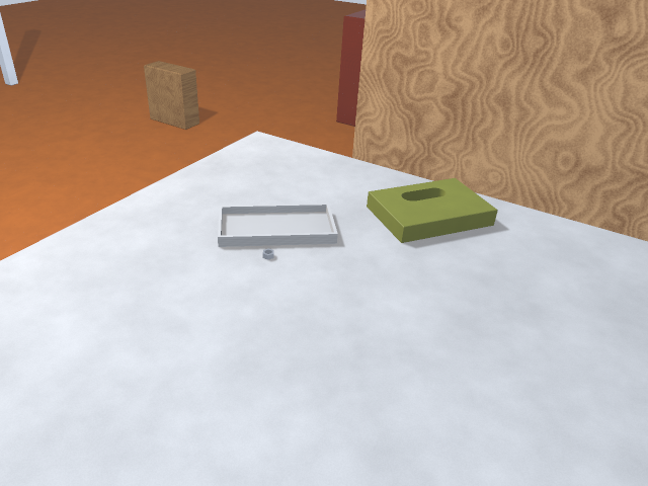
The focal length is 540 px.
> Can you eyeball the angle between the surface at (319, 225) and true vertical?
About 90°
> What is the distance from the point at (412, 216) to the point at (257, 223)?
About 0.148 m
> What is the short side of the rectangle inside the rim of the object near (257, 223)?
About 0.052 m
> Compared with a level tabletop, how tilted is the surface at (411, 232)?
About 90°
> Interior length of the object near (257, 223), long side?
About 0.104 m
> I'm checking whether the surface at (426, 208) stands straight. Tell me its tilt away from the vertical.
About 90°
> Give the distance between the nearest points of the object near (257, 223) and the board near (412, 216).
About 0.043 m
